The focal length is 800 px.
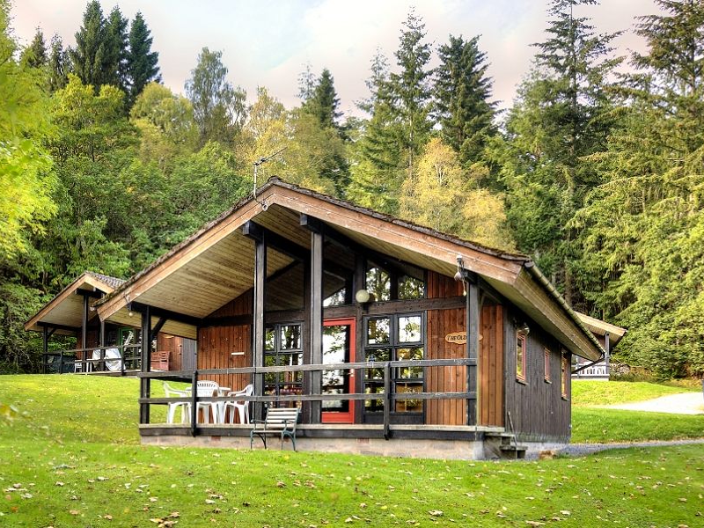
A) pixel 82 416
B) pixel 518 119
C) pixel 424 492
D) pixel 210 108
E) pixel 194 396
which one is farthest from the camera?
pixel 210 108

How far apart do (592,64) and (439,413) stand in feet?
132

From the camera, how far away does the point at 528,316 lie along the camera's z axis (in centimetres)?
1545

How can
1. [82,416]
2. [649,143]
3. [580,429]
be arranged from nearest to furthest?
[82,416], [580,429], [649,143]

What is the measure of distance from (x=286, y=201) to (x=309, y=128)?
136ft

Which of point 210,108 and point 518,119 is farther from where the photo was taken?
point 210,108

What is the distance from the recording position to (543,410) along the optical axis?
17416mm

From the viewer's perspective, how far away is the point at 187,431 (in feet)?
46.8

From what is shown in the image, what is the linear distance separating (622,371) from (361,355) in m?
29.9

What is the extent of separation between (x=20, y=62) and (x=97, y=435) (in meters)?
9.04

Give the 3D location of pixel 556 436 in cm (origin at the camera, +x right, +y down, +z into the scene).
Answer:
(481, 406, 1875)

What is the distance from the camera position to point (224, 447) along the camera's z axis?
1372cm

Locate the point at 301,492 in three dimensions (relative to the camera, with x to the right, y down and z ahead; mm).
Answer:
(-578, 2608, 9100)

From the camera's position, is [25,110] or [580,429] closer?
[25,110]

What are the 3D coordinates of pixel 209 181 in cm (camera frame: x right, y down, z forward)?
(-809, -466, 4508)

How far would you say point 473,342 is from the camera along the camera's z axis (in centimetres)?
1197

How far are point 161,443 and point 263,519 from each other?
23.1 ft

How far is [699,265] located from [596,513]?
31713 millimetres

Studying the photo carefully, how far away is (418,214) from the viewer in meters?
43.1

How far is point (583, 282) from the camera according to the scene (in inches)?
1859

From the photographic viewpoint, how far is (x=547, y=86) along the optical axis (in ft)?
160

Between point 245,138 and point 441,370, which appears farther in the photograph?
point 245,138

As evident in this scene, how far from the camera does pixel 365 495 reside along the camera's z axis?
30.1 ft
